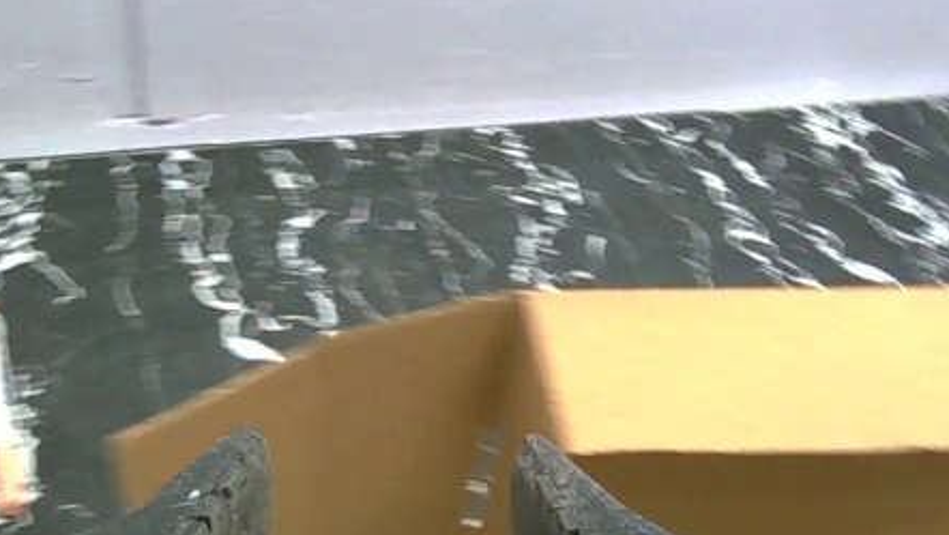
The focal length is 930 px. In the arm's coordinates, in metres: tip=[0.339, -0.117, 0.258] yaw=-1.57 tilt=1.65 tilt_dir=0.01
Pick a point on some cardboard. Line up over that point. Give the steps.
Cardboard: pixel (844, 432)
Where the gripper would land: below the image
Offset right in the image ≈ 0.129 m
Offset up in the image ≈ 0.063 m
Image right, in the arm's axes = (cos(yaw), sin(yaw)) = (cos(-1.57), sin(-1.57)) = (0.001, -1.000)
Image up, in the arm's axes = (-sin(yaw), cos(yaw)) = (1.000, 0.001)
Move = offset right × image right + offset up × image up = 0.129 × (0.001, -1.000) + 0.063 × (1.000, 0.001) = (0.063, -0.129) m
Goal = tip + move = (0.339, -0.117) + (0.063, -0.129) = (0.402, -0.246) m
Length of the move = √(0.063² + (-0.129)²) = 0.144 m
Lined up to begin with (within 0.02 m)? 0.144 ≥ 0.02, so no
